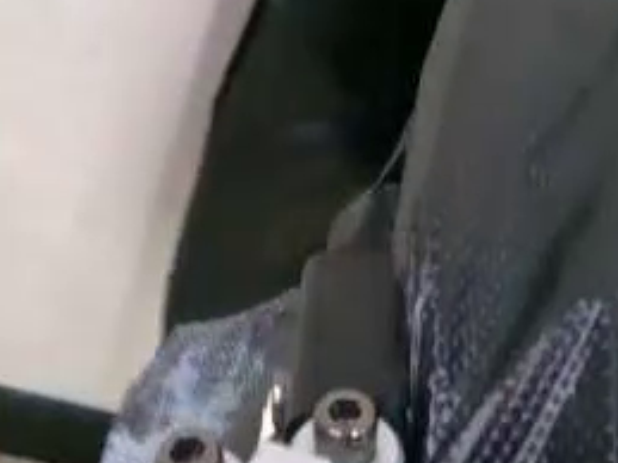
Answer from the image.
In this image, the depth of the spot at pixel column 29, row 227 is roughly 43 cm.
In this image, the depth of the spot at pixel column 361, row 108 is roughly 32 cm.
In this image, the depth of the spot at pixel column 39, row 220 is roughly 43 cm.
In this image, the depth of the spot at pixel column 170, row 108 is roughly 40 cm.
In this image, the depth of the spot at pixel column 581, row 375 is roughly 9 cm.
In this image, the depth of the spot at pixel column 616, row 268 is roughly 9 cm.
